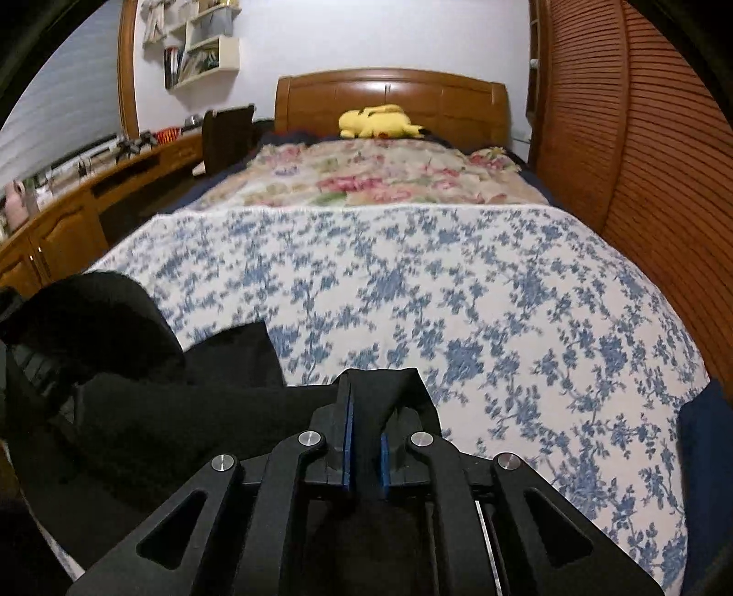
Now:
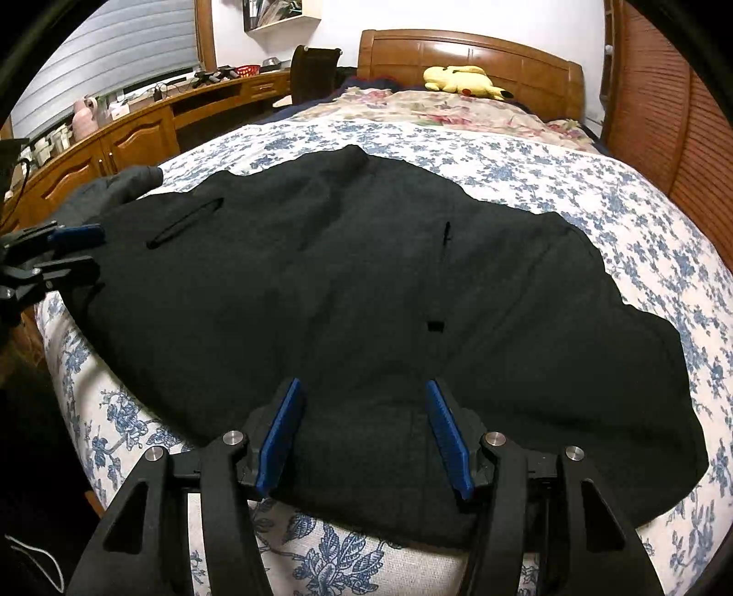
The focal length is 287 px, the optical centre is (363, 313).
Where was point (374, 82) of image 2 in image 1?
[289, 135]
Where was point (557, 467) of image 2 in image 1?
on the gripper
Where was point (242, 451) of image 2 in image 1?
on the gripper
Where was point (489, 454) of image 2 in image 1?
on the gripper
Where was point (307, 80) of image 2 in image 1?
[216, 151]
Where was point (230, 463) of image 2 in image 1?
on the gripper
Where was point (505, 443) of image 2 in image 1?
on the gripper
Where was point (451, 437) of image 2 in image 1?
on the gripper
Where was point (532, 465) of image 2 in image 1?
on the gripper
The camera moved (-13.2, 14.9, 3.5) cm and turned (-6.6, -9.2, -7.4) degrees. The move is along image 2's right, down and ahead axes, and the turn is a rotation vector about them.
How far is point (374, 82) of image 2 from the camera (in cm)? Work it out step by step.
Match in image 1: (289, 135)
Lens distortion: too large to triangulate
Depth by eye ~ 133.1 cm
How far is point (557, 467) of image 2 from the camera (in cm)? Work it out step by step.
Match in image 1: it moves with the camera, so can't triangulate
Depth by eye ~ 6.2 cm
